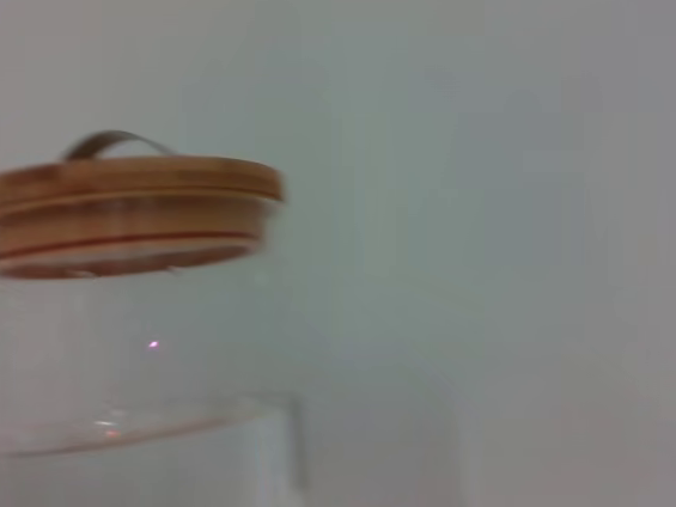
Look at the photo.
Question: Range to the point at column 460, row 417? Tell me briefly.
Answer: About 15 in.

Question: Quick one: depth of the point at column 385, row 165? Tell me briefly.
Answer: It's about 15 in away.

Question: How far is it from the point at column 426, row 209 over to the point at column 460, row 417? Tell me briefly.
Answer: Just about 4 in.

Question: How far away from the viewer does the point at column 190, row 111 sit? Tell me briefly.
Answer: Looks like 16 in.

Question: Calculate the distance from the point at column 280, row 112 to the point at column 385, row 165. Tell me briefly.
Answer: 3 in or so.

Question: How far back from the lens is the point at column 580, row 169? Tell me briefly.
Answer: Its depth is about 14 in.

